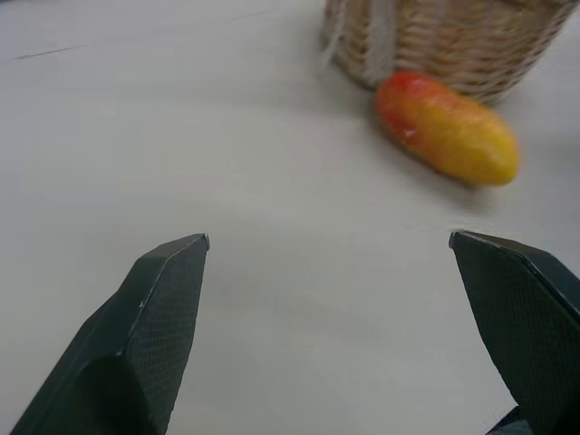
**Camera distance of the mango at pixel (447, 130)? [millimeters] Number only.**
235

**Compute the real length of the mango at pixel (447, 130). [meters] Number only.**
0.115

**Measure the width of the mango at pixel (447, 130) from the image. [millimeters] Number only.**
55

